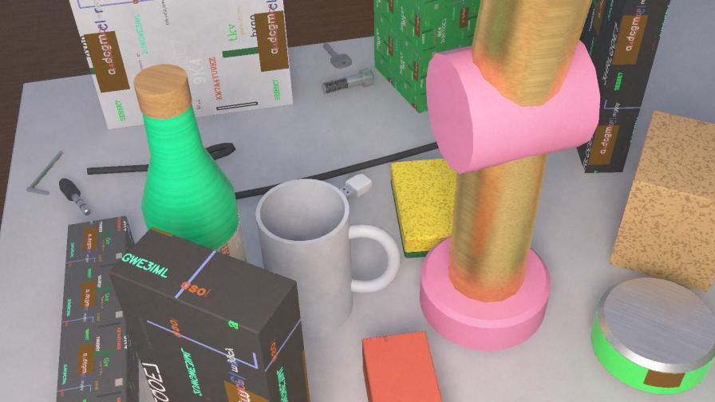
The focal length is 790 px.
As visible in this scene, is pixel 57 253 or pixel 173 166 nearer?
pixel 173 166

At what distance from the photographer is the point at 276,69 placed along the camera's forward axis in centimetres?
78.1

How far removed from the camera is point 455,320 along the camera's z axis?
0.572m

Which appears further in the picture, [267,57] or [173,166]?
[267,57]

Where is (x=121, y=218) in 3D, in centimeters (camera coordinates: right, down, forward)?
(-19.0, 1.4, 64.2)

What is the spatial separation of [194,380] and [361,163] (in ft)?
1.098

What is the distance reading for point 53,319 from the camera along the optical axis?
619 mm

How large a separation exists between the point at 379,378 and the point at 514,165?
16.7 cm

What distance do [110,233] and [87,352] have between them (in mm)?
114

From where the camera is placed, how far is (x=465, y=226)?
21.19 inches

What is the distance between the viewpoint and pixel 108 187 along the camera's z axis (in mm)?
729

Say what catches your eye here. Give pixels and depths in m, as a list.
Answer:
- mug (320, 256): 0.543 m
- bolt (349, 81): 0.819 m
- hex key (42, 175): 0.739 m
- can (654, 335): 0.553 m

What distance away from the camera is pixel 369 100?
0.816 metres

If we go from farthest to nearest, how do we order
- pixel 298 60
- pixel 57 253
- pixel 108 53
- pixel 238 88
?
1. pixel 298 60
2. pixel 238 88
3. pixel 108 53
4. pixel 57 253

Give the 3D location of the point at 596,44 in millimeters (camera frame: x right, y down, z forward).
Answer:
(205, -135, 682)

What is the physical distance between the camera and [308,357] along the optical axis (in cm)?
58.8

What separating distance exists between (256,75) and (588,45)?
31.4 cm

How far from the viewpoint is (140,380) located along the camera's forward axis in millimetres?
577
